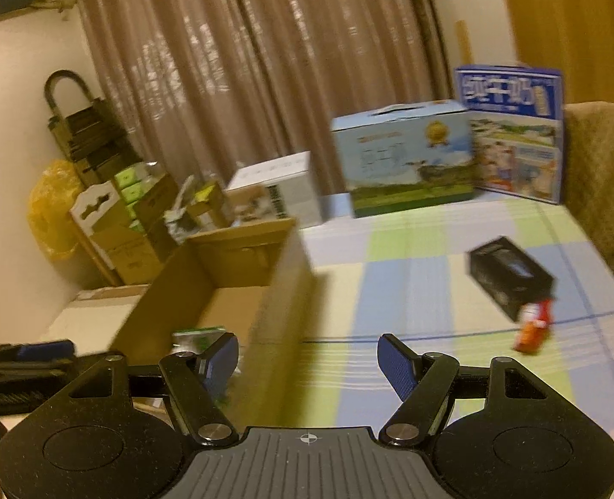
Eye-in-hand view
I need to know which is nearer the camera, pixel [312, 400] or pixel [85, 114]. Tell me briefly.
Pixel [312, 400].

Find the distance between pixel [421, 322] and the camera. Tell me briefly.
About 16.4 in.

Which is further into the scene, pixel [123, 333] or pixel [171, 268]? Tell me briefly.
Pixel [171, 268] is further.

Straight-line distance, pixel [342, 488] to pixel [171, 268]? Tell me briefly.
Straight line: 20.0 in.

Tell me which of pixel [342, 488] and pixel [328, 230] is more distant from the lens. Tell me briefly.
Farther: pixel [328, 230]

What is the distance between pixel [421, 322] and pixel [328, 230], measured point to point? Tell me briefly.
That's roughly 12.6 in.

